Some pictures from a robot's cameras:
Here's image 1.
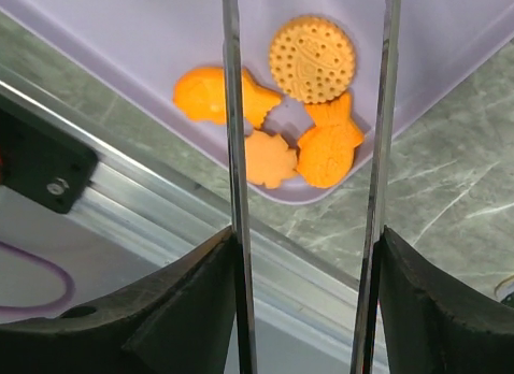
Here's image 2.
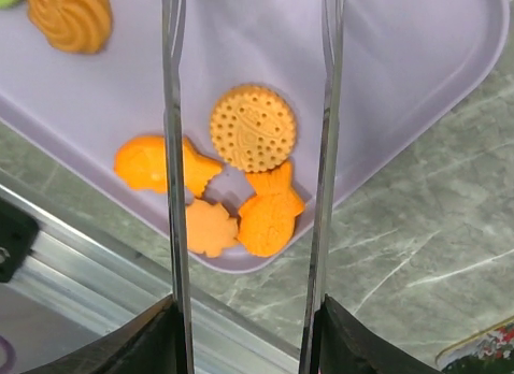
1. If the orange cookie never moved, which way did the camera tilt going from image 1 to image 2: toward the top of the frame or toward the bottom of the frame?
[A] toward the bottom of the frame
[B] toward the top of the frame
B
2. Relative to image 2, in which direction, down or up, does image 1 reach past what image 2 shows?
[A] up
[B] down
B
